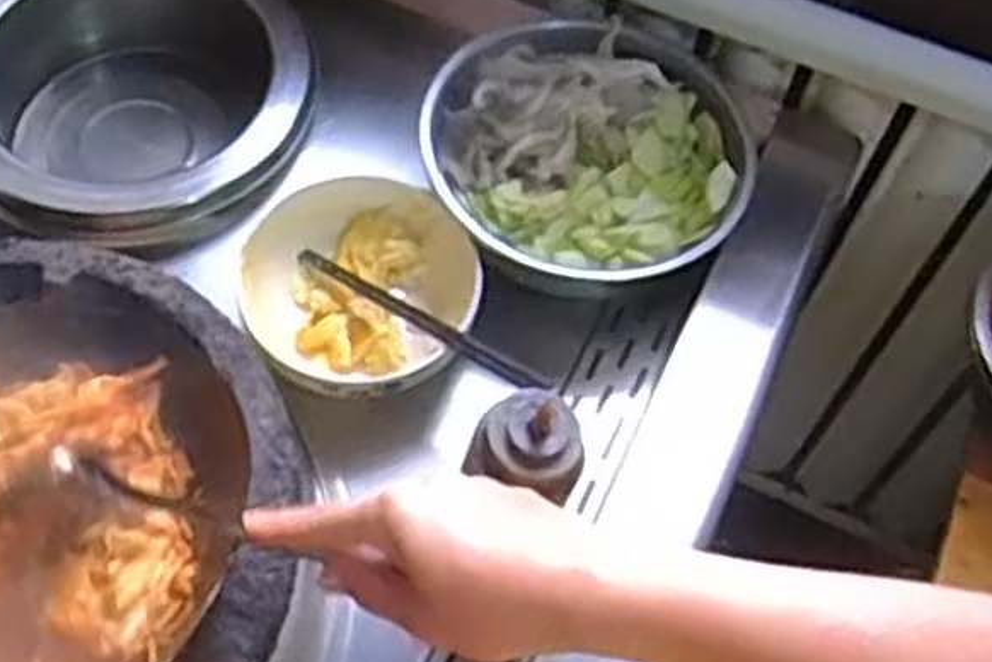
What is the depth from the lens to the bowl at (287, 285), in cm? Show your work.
Edges: (236, 286), (482, 286)
Actual size across the line of sight: about 17.3 cm
Size in the image = 482 - 236 = 246 px
Focal length: about 1240 px
Depth = focal length * actual size / size in the image = 1240 * 17.3 / 246 = 87.2 cm
